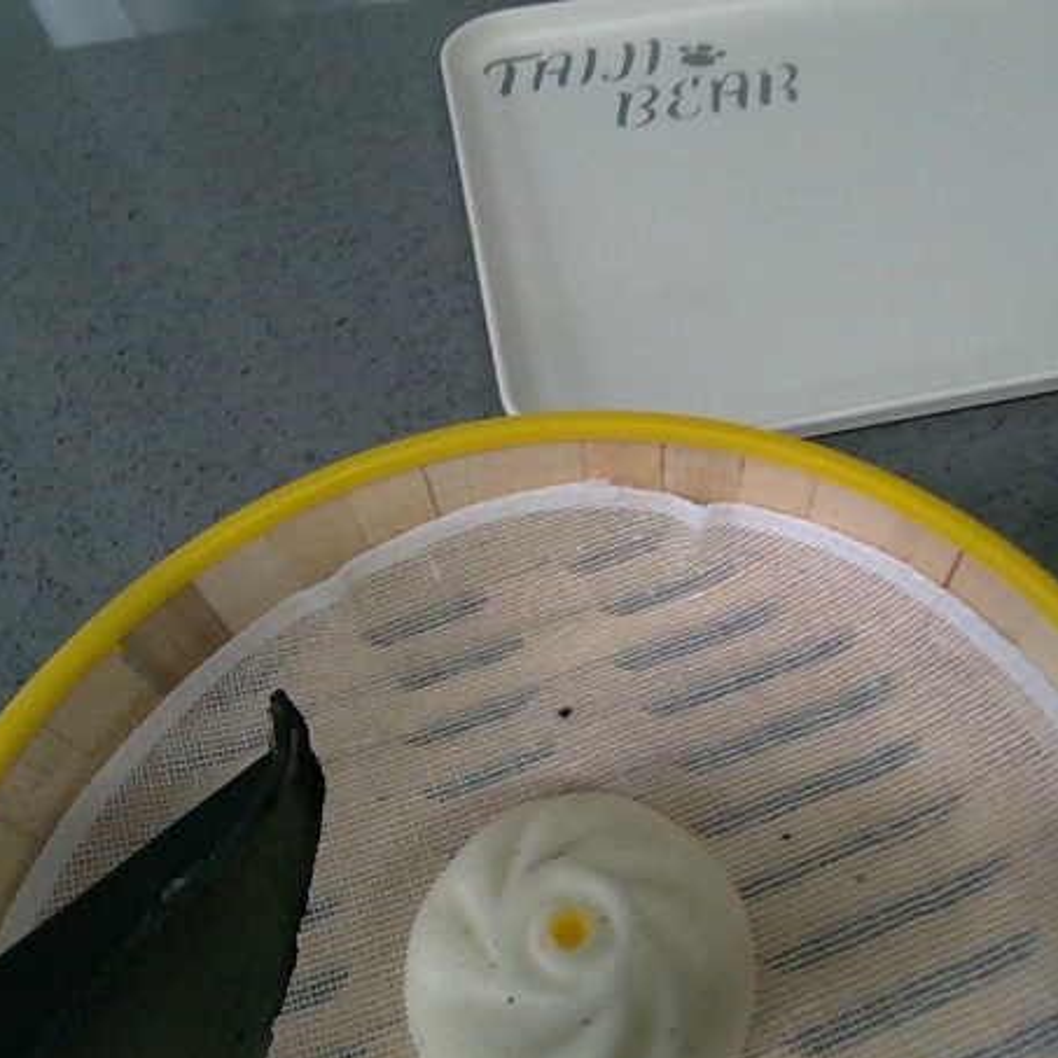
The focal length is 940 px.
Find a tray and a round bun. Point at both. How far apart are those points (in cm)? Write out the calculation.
Tray: pixel (797, 216), depth ~ 33.5 cm
Round bun: pixel (580, 951), depth ~ 14.0 cm
Gap in the image plane ~ 19.9 cm
Depth gap = 33.5 - 14.0 = 19.5 cm
Straight-line distance = sqrt(gap in the image plane**2 + depth gap**2) = sqrt(19.9**2 + 19.5**2) = 27.9 cm
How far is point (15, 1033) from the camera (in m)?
0.060
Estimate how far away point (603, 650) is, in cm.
20.8
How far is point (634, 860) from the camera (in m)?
0.151
